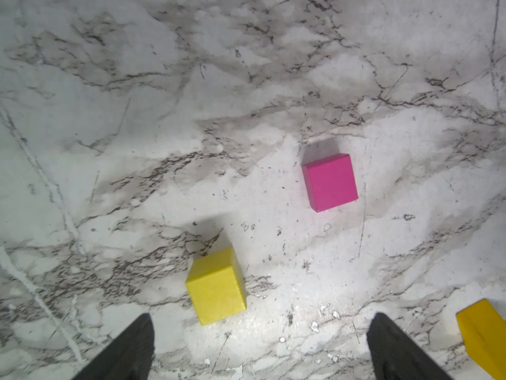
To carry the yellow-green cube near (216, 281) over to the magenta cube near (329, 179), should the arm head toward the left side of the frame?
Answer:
no
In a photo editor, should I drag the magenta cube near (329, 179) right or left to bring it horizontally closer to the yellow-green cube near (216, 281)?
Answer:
left
